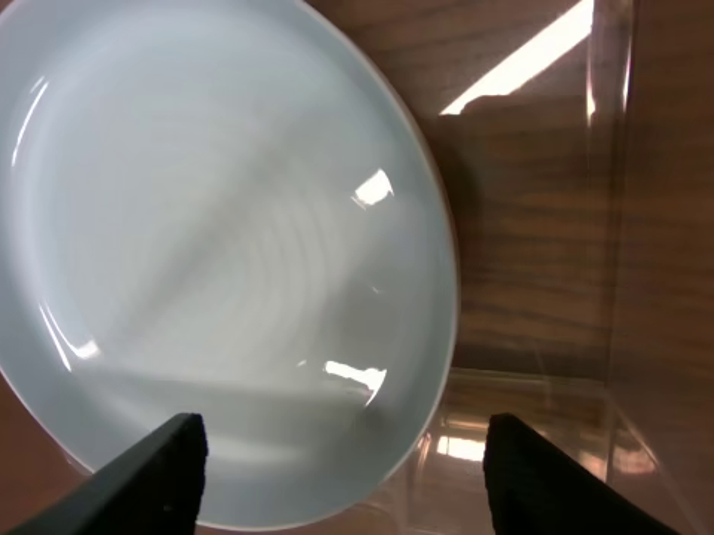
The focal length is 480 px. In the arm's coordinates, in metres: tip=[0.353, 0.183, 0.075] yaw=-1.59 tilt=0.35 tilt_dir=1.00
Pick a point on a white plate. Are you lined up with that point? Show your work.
White plate: pixel (201, 229)
Spot straight below the gripper: (397, 327)
Error right in the image ~ -0.075 m
Error up in the image ~ 0.027 m
Image right, in the arm's axes = (cos(yaw), sin(yaw)) = (cos(-1.59), sin(-1.59)) = (-0.019, -1.000)
Image up, in the arm's axes = (-sin(yaw), cos(yaw)) = (1.000, -0.019)
Move = error right * image right + error up * image up = -0.075 * (-0.019, -1.000) + 0.027 * (1.000, -0.019) = (0.028, 0.074) m
New position = tip + move = (0.353, 0.183) + (0.028, 0.074) = (0.381, 0.257) m
Distance to move = sqrt(0.028**2 + 0.074**2) = 0.079 m
Lined up (within 0.02 m)? 0.079 >= 0.02, so no
